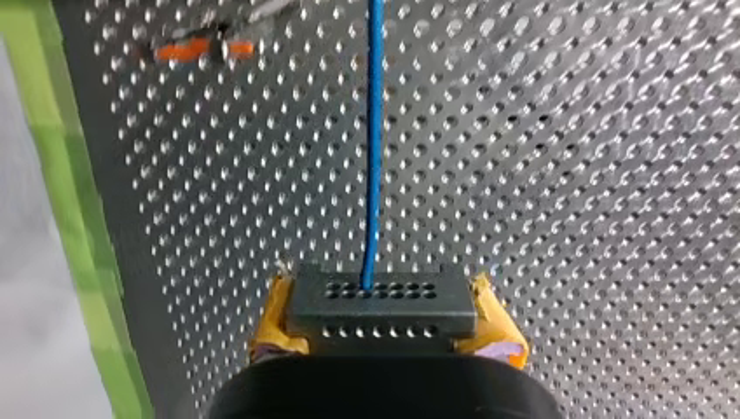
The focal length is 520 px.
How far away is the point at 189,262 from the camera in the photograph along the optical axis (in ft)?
1.40

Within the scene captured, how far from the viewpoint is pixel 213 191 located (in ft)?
1.28

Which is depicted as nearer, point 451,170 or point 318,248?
point 451,170

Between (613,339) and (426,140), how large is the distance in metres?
0.23

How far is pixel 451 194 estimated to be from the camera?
37.7 cm

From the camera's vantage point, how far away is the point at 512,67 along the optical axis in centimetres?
32.9

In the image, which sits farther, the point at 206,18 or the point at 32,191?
the point at 32,191

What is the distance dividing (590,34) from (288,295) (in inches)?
10.89

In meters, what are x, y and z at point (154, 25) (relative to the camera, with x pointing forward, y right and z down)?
(0.334, -0.138, -0.126)

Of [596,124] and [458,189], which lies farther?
[458,189]

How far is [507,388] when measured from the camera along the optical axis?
0.08 metres

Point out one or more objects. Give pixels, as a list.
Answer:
- blue cable (376, 131)

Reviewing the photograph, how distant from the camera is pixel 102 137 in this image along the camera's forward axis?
0.38 metres

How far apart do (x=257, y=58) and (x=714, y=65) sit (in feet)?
0.93

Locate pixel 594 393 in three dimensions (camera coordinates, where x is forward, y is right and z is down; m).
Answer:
(0.464, 0.195, 0.149)

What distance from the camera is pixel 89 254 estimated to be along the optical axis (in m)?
0.43

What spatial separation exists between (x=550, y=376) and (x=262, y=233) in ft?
0.90

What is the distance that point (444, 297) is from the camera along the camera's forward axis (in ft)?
0.39
